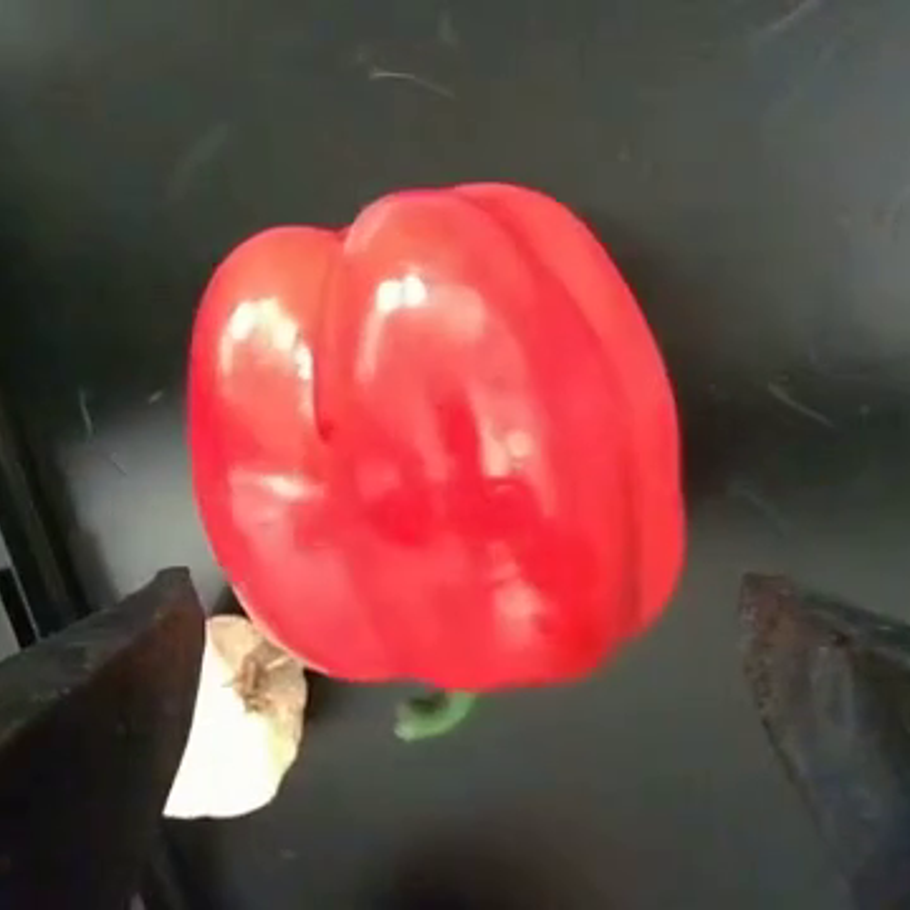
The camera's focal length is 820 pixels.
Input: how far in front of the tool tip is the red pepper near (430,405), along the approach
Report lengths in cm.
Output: 0.6 centimeters
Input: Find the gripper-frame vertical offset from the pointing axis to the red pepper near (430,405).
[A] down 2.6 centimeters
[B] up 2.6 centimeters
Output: B
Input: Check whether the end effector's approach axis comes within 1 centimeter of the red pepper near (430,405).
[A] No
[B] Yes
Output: A
